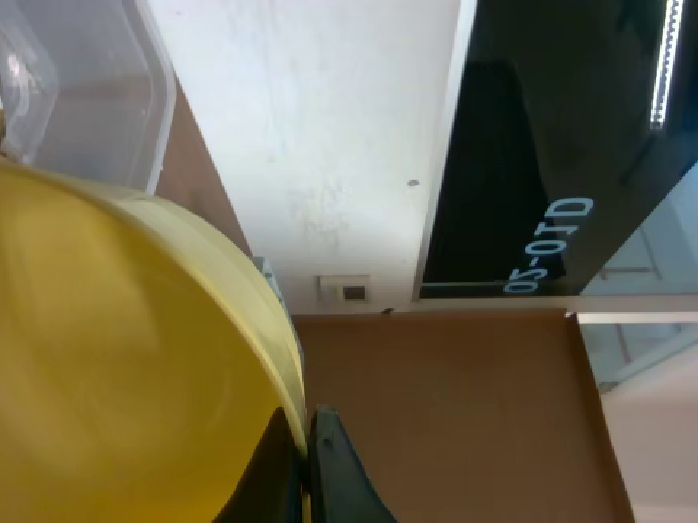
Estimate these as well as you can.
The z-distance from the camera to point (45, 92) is 33.2 cm.
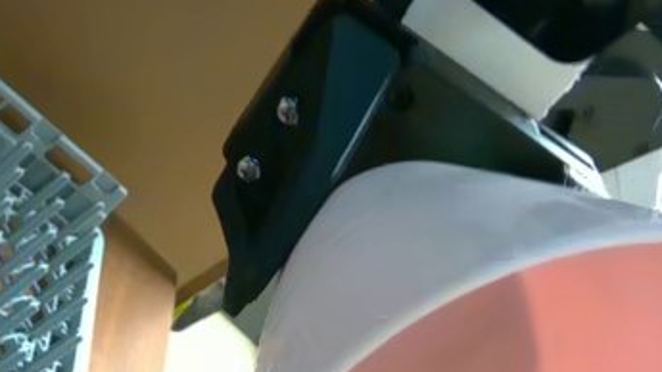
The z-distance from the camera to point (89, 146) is 79.4 cm.
